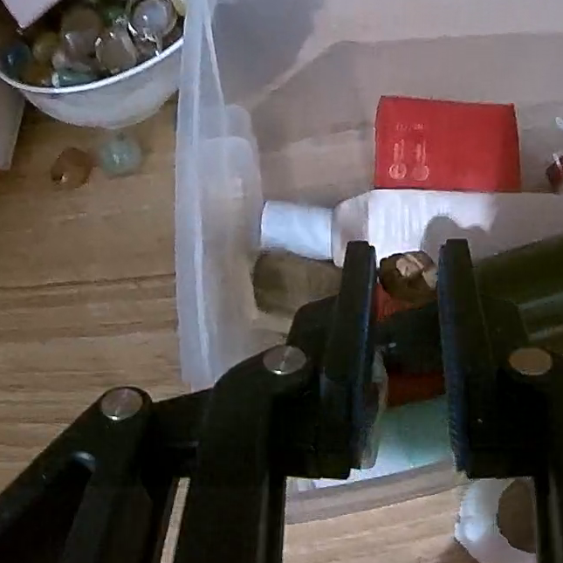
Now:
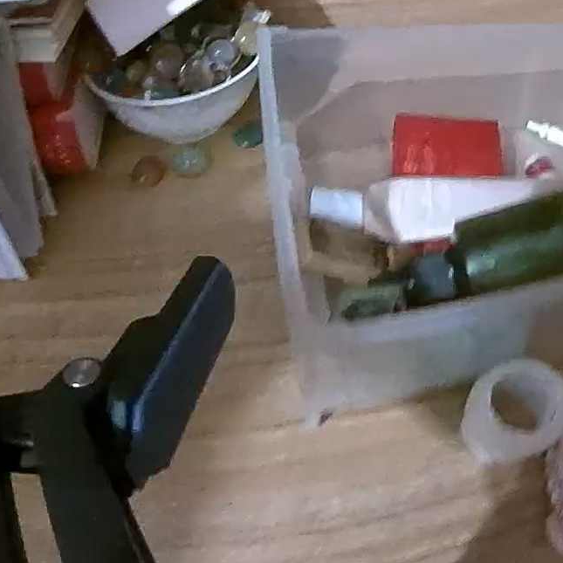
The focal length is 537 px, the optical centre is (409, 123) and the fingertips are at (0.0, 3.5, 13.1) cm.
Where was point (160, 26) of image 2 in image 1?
out of view
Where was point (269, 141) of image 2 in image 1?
[184, 149]
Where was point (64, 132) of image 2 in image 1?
out of view
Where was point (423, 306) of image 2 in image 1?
[410, 379]
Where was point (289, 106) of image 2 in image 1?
[239, 83]
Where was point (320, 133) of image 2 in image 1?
[286, 115]
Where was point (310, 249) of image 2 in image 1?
[252, 300]
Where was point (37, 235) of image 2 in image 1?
out of view
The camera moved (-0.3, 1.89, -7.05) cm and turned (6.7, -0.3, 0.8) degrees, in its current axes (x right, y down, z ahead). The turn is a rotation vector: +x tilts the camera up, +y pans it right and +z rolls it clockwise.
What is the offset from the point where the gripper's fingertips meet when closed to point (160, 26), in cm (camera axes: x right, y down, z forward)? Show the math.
Same point in image 1: out of view, so can't triangulate
Depth by eye ≈ 24.4 cm
Right of the camera ≈ -12.4 cm
Down from the camera ≈ -4.8 cm
Offset = (right, down, depth) - fingertips = (-12.4, -4.8, 24.4) - (0.0, 3.5, 13.1) = (-12.4, -8.3, 11.3) cm
Is that point where the fingertips would close? no
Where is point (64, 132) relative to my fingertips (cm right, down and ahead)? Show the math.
Same point in image 1: out of view, so can't triangulate
Depth by eye ≈ 22.8 cm
Right of the camera ≈ -17.3 cm
Down from the camera ≈ 0.4 cm
Offset = (right, down, depth) - fingertips = (-17.3, 0.4, 22.8) - (0.0, 3.5, 13.1) = (-17.3, -3.1, 9.7) cm
Is that point where the fingertips would close? no
